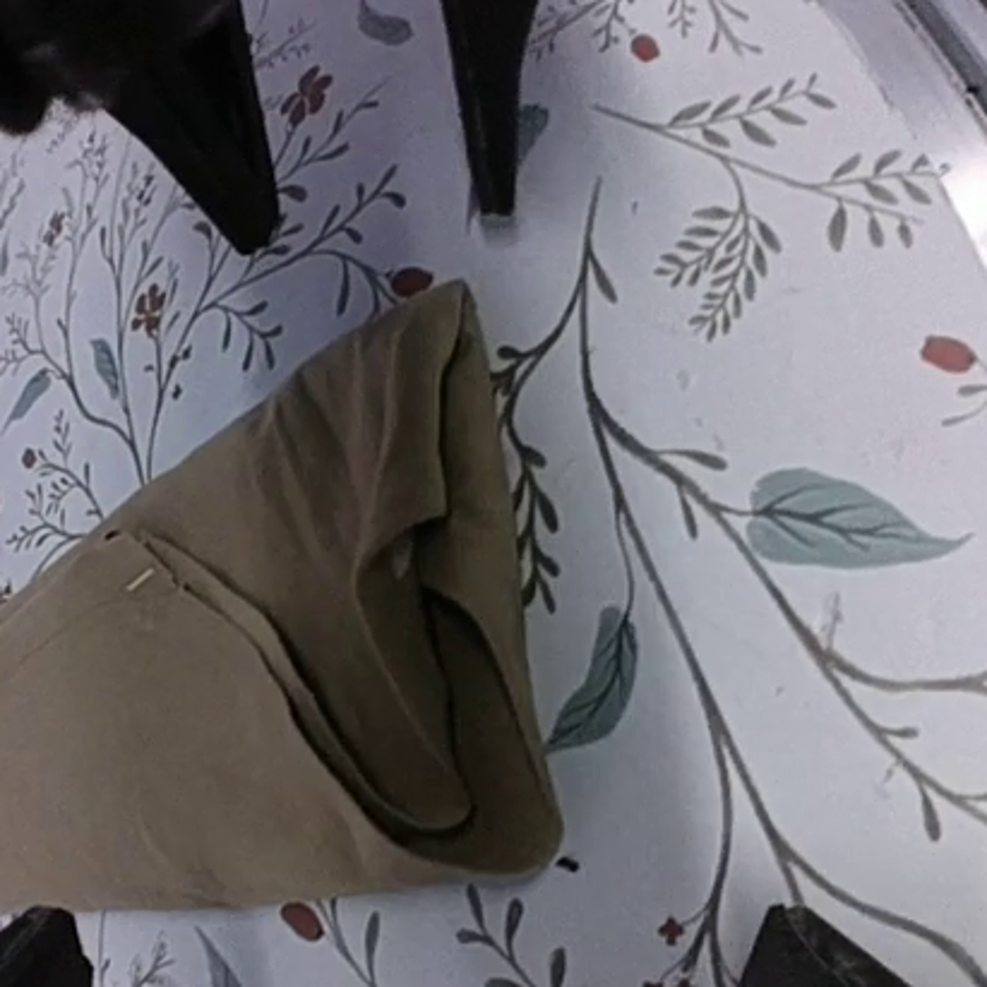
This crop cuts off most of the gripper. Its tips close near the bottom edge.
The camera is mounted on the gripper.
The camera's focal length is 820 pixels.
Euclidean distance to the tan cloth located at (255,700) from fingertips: 7.1 cm
